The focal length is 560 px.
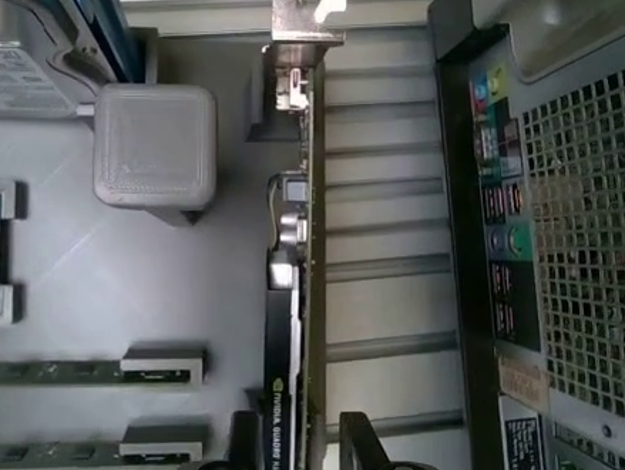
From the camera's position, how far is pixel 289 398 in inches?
7.65

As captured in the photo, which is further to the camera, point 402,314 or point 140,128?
point 402,314

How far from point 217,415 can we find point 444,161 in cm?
16.1

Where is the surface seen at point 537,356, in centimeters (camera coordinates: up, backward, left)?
(-5.0, -24.1, -9.2)

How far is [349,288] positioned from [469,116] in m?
0.101

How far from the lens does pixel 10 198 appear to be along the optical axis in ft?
0.791

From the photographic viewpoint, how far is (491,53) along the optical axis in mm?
253

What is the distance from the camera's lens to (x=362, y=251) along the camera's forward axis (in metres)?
0.287

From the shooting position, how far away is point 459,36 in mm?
250

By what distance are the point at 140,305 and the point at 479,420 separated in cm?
16.8

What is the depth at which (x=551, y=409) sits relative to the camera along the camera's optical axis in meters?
0.233

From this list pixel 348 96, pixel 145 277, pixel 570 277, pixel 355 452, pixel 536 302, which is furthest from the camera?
pixel 348 96

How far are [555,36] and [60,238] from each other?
0.746 ft

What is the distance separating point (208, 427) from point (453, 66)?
0.207 meters

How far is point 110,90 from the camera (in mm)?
125

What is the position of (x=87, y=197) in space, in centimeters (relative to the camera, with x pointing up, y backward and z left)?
(1.8, -25.5, 10.6)

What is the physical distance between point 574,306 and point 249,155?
0.152 m

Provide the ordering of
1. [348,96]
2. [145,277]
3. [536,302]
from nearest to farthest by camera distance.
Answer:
1. [536,302]
2. [145,277]
3. [348,96]

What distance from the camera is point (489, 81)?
0.258 meters

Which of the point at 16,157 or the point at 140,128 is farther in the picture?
the point at 16,157

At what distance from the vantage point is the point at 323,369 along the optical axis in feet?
0.903

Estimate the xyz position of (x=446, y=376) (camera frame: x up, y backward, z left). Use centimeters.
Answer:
(-7.1, -29.0, -6.6)

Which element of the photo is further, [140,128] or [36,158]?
[36,158]
